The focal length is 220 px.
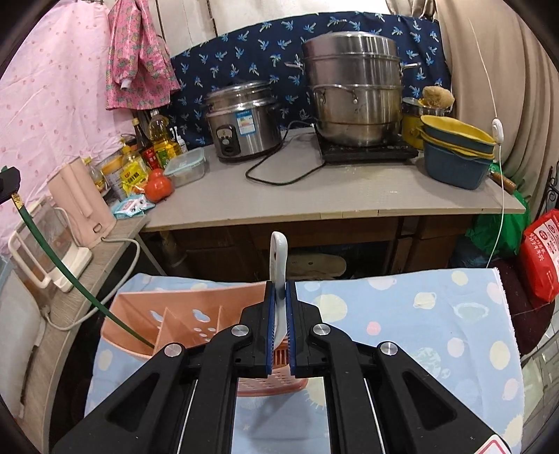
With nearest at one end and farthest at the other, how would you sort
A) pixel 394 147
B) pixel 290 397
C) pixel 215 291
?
1. pixel 215 291
2. pixel 290 397
3. pixel 394 147

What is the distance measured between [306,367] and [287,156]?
67.2 cm

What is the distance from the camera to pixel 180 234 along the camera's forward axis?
66.6 cm

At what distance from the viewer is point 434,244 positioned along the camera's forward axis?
57.9cm

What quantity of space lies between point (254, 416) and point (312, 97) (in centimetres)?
69.5

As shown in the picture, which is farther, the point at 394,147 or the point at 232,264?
the point at 232,264

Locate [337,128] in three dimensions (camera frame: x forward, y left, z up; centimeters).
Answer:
(52.0, -15.2, 28.5)

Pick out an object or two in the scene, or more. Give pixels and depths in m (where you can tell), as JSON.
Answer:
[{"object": "soft printed cotton cloth", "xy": [419, 314], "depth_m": 0.242}, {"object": "utensil basket", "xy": [182, 321], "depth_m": 0.200}, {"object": "spoon", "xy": [278, 258], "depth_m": 0.113}, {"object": "chopstick", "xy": [52, 251]}]

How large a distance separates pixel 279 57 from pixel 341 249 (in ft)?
2.838

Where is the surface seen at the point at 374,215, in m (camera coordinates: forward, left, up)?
(0.400, -0.185, 0.038)

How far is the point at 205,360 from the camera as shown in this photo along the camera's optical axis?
6.2cm

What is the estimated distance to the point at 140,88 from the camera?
2.155 ft

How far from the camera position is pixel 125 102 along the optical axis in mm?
607

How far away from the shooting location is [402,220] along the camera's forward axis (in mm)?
553

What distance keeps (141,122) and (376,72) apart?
94.2 centimetres

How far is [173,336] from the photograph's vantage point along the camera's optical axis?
0.609 ft

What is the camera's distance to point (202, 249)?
703 mm

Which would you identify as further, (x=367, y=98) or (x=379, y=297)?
(x=367, y=98)
